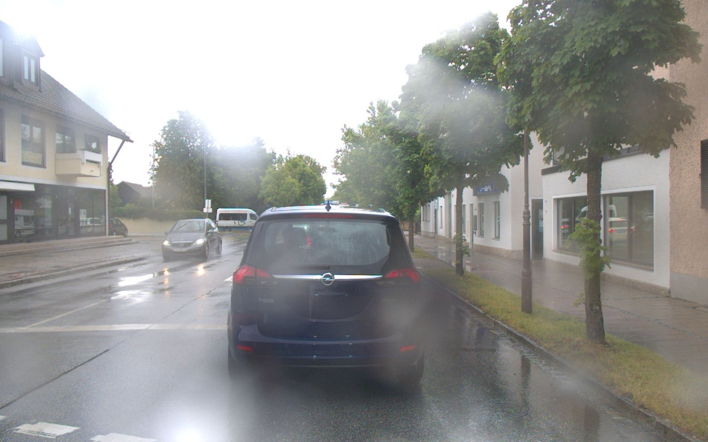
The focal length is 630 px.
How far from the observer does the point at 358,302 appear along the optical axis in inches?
206

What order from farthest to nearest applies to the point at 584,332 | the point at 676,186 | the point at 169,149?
the point at 169,149, the point at 676,186, the point at 584,332

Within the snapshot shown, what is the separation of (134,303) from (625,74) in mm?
8934

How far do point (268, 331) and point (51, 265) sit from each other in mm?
18354

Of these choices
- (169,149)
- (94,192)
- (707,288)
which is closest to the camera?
(707,288)

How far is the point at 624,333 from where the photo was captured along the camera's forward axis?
7673 mm

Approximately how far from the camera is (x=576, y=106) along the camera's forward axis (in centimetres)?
655

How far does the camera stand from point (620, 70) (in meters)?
6.05

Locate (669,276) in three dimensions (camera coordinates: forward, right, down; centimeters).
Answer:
(1223, 617, 104)

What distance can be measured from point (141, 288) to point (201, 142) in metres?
44.5

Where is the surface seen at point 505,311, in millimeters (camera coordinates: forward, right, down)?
(9741, 2356, 1343)

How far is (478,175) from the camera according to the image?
53.2 feet

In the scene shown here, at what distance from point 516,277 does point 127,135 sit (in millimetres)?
29077

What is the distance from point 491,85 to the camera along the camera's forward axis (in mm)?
14897

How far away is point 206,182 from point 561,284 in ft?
138

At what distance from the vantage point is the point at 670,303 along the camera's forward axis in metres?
10.9

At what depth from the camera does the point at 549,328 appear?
26.8ft

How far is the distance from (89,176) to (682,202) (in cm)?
2850

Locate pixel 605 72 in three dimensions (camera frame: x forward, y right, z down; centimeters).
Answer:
(612, 247, -139)

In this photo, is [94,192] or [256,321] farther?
[94,192]

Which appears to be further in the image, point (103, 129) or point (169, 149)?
point (169, 149)

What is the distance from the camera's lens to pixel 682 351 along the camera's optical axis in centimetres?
725
